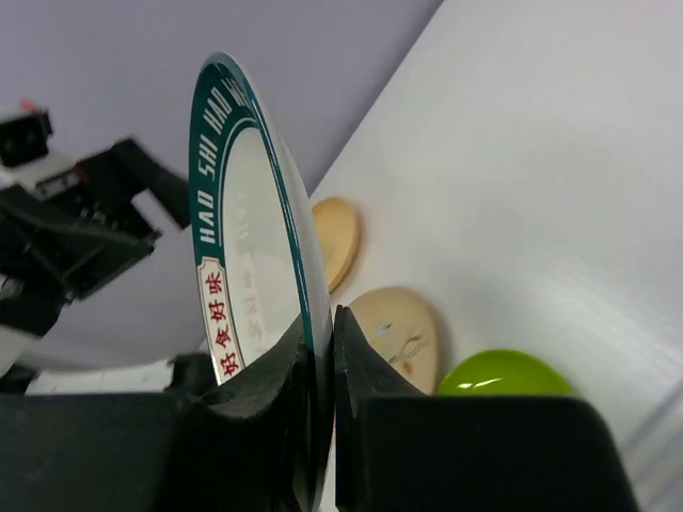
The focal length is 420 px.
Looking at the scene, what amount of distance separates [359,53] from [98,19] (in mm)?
420

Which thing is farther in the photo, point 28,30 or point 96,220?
point 28,30

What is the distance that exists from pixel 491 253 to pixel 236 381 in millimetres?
418

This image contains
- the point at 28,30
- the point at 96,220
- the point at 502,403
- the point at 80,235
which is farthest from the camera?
the point at 28,30

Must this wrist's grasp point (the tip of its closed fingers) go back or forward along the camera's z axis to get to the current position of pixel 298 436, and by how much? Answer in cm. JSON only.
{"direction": "back", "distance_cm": 5.6}

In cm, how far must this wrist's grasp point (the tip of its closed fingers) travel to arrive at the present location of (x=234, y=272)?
12.7

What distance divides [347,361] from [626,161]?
0.404 metres

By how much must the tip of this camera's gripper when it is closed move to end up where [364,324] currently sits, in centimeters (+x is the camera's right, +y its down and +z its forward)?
(3.3, 6.8, 41.2)

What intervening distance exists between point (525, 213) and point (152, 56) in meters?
0.607

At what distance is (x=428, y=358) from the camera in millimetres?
457

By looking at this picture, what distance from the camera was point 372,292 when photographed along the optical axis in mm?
552

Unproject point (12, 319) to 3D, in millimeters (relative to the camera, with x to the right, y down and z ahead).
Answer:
(-334, 61, 420)

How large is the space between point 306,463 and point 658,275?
0.342 metres

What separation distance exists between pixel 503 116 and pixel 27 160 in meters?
0.505

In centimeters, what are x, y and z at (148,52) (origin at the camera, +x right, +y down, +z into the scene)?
(-30.7, -32.6, 65.8)

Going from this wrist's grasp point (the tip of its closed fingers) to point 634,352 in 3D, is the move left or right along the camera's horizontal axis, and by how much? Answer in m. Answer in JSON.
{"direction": "right", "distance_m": 0.228}

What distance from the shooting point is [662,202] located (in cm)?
34.4

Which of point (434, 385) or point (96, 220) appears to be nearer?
point (96, 220)

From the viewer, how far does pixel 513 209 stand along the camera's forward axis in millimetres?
459

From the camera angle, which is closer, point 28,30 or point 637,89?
point 637,89

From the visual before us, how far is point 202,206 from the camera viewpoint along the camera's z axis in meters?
0.253

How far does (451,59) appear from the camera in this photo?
25.60 inches

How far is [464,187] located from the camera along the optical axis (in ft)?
1.732

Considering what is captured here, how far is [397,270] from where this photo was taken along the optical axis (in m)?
0.563

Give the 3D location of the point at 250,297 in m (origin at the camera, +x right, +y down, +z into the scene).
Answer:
(-0.055, 0.022, 0.249)

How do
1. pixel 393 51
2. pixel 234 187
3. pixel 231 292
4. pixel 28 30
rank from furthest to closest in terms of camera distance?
pixel 393 51 → pixel 28 30 → pixel 231 292 → pixel 234 187

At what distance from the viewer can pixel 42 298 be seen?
0.419m
